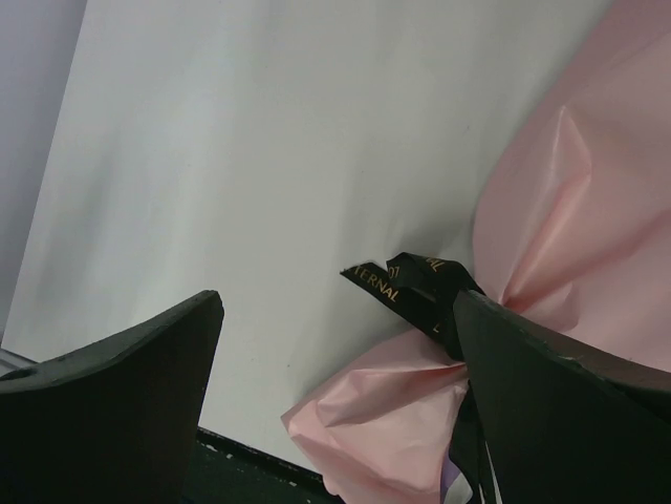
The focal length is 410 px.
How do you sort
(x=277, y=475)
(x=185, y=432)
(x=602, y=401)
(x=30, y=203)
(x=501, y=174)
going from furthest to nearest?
1. (x=30, y=203)
2. (x=277, y=475)
3. (x=501, y=174)
4. (x=185, y=432)
5. (x=602, y=401)

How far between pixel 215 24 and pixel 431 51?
316 millimetres

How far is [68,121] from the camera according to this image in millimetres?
672

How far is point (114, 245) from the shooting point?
1.815 feet

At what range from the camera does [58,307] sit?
589mm

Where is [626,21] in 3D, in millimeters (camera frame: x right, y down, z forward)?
(155, -120, 218)

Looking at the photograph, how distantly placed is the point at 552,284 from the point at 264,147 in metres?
0.33

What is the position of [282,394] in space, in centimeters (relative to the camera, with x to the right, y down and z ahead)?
(-5.2, 13.9, 38.5)

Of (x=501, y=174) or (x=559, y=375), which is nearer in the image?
(x=559, y=375)

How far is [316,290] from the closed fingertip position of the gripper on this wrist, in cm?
24.2

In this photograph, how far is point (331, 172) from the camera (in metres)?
0.41

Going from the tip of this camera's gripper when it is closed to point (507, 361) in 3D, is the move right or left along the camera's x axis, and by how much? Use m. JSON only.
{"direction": "right", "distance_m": 0.045}

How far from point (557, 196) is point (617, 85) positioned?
0.199 feet

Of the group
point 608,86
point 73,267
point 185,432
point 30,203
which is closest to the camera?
point 185,432

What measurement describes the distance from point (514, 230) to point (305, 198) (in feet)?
0.74

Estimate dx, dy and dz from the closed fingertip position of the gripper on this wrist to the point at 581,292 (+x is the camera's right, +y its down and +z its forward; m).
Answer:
(0.130, 0.007, 0.062)

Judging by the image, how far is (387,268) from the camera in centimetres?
34.1

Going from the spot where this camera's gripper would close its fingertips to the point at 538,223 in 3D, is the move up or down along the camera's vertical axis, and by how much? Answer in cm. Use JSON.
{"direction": "up", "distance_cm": 3.1}

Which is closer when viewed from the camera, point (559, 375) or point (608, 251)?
point (559, 375)

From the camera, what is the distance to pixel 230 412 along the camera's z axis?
41.0 centimetres

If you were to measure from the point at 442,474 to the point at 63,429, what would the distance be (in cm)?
26.3

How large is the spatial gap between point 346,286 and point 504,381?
0.890ft

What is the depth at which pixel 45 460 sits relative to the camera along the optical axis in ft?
0.20

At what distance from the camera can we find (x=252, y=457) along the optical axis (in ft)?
1.27

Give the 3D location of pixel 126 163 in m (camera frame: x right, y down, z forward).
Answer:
(-0.297, -0.119, 0.575)

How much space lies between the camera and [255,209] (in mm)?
446
